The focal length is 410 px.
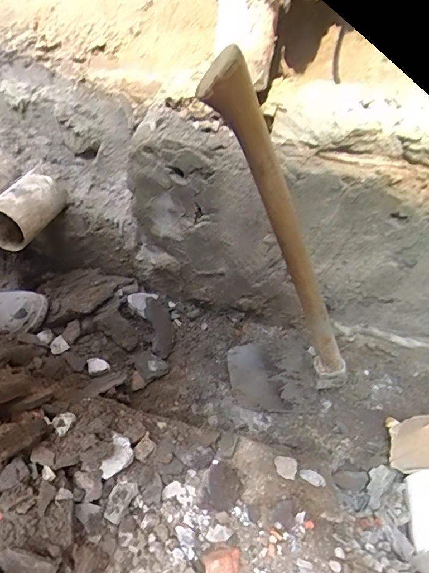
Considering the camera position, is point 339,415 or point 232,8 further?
point 339,415

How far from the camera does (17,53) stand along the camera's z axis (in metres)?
0.717

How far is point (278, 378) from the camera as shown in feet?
2.474

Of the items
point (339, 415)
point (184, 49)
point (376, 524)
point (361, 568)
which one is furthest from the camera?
point (339, 415)

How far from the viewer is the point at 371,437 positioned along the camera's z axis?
0.687m

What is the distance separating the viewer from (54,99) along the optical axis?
0.738 metres

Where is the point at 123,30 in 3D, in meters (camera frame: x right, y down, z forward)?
(-0.141, -0.391, 0.657)

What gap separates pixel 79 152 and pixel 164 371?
44.4 centimetres

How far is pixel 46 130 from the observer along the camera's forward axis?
0.767m

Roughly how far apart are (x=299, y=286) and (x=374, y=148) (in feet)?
0.675

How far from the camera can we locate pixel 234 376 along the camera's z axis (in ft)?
2.463

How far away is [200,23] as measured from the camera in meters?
0.614

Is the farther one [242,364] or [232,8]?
[242,364]

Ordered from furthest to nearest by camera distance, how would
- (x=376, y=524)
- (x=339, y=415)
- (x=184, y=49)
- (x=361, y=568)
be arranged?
(x=339, y=415) → (x=184, y=49) → (x=376, y=524) → (x=361, y=568)

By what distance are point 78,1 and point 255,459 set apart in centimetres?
72.1

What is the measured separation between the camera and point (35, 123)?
30.17 inches

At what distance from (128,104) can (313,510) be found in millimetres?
698

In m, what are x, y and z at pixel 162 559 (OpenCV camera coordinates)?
(-0.059, 0.310, 0.439)

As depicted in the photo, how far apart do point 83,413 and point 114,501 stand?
12.9 centimetres

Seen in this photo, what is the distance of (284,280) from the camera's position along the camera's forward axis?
30.23 inches

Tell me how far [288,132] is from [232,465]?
476mm

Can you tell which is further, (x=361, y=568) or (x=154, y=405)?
(x=154, y=405)

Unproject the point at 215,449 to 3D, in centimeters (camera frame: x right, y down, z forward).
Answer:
(0.1, 22.4, 54.7)
